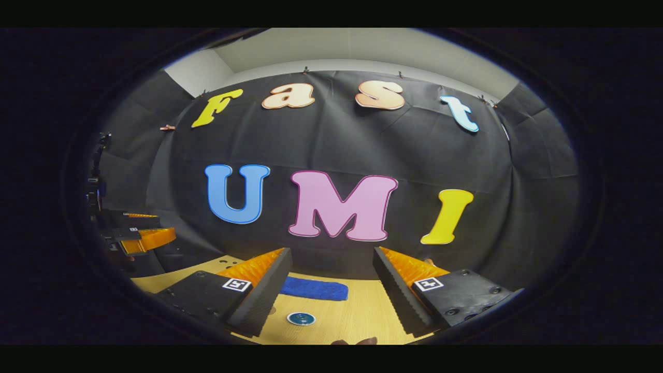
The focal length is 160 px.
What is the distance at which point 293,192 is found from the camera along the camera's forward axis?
1.826 ft

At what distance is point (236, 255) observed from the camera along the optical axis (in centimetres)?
66.2

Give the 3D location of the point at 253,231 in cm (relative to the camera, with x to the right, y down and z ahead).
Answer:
(-34.2, 15.9, 60.3)

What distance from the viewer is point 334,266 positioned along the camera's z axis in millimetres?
591

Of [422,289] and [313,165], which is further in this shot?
[313,165]

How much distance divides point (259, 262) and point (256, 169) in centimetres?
54.2

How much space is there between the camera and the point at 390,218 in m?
0.539

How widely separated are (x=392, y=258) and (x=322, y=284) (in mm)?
657

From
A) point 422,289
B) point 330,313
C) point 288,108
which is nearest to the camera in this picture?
point 422,289

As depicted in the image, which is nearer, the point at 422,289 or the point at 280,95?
the point at 422,289

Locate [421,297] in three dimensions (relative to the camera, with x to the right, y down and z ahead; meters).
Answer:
(0.047, 0.059, 0.053)

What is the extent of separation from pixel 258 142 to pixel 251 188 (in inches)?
8.59

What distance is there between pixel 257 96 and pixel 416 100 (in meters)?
0.730

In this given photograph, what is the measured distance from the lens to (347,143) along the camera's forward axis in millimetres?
513

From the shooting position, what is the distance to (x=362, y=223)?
1.781 ft

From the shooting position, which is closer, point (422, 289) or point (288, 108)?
point (422, 289)

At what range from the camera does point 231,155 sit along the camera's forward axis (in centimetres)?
56.8

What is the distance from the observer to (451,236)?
0.526 m

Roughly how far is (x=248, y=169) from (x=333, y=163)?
0.347 metres

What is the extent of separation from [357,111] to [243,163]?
1.699 ft

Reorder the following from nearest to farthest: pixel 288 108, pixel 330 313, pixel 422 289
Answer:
pixel 422 289
pixel 330 313
pixel 288 108

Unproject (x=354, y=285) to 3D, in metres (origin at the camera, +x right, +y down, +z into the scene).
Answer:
(0.109, 0.476, 0.641)

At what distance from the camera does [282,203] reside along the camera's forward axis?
564mm
